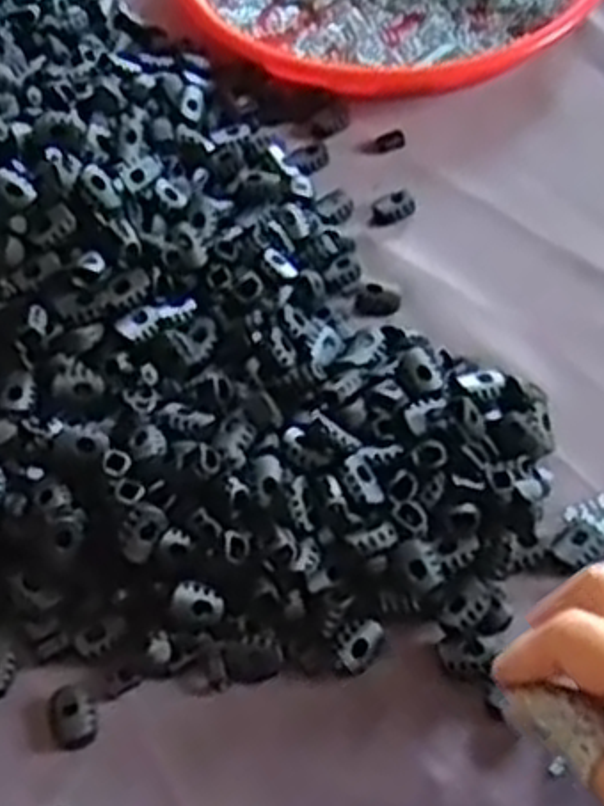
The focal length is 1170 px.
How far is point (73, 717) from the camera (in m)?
0.43
